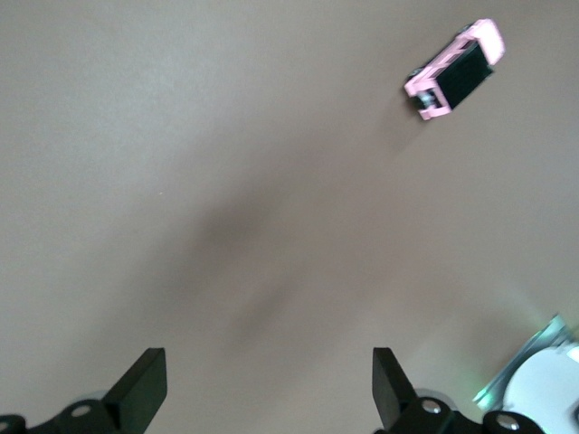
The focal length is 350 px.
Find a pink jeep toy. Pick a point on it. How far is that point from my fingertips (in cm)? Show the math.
Where the fingertips would meet: pixel (270, 353), depth ≈ 16.4 cm
Pink jeep toy: pixel (437, 86), depth ≈ 35.4 cm
Ahead = object depth - fingertip depth = 35.4 - 16.4 = 19.0 cm
Right of the fingertips ≈ 15.8 cm
Down from the fingertips ≈ -19.9 cm
Distance = √(ahead² + right² + down²) = √(19.0² + 15.8² + (-19.9)²) = 31.7 cm
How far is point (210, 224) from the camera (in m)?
0.366
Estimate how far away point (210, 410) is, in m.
0.410
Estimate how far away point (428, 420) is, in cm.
9.7
